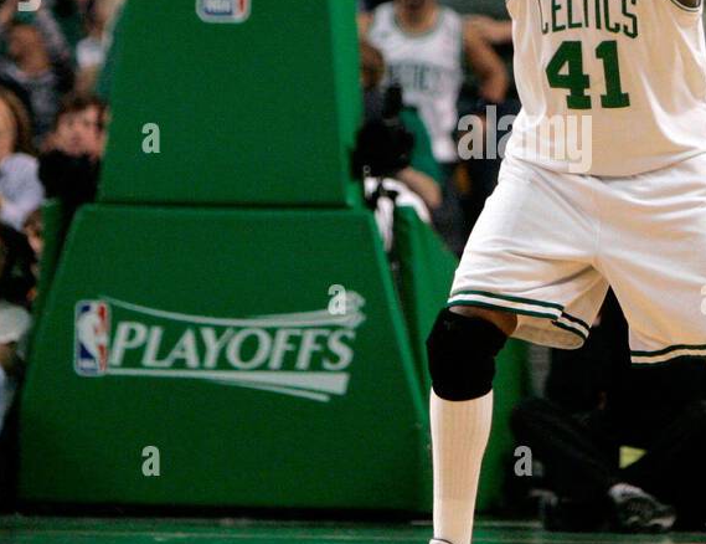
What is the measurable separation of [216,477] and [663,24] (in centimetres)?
455

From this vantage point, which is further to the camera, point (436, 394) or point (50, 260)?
point (50, 260)

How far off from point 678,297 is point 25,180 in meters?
6.18

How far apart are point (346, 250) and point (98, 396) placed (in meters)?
1.29

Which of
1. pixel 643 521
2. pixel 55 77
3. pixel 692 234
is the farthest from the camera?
pixel 55 77

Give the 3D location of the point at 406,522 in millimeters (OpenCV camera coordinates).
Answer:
(235, 1097, 10495)

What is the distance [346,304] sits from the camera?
1041cm

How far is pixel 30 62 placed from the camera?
44.8 feet

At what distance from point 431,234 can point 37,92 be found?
3505 millimetres

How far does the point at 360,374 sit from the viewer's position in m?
10.4

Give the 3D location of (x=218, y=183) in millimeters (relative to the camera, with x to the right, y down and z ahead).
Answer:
(-590, -393, 10579)

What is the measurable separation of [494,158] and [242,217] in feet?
6.89

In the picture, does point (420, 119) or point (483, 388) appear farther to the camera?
point (420, 119)

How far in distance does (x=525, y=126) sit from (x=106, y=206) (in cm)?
419

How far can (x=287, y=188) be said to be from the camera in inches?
414

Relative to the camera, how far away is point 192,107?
10529mm

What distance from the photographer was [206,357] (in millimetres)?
10559

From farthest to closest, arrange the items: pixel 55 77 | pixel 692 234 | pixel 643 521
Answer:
pixel 55 77 > pixel 643 521 > pixel 692 234

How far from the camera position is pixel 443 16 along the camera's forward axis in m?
12.9

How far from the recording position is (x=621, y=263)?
21.6ft

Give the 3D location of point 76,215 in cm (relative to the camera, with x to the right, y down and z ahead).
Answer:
(-123, -25, 1072)

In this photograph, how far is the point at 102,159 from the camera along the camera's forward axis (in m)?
10.9
